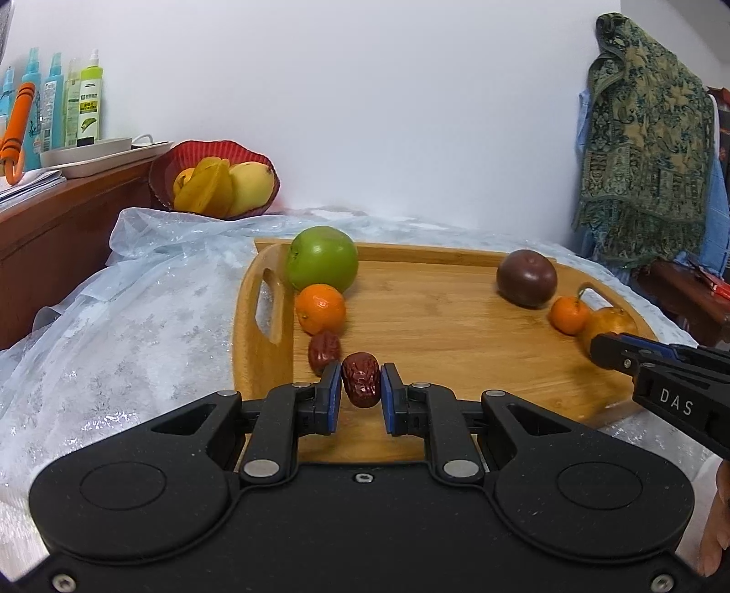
**Question:** From where the camera stands, is the point at (445, 115) or the point at (350, 223) closer?
**Answer:** The point at (350, 223)

**Question:** What's the z-distance of the green apple from the camera? I need it in cm. A rough figure will do. Spell it out.
**Answer:** Twenty-five centimetres

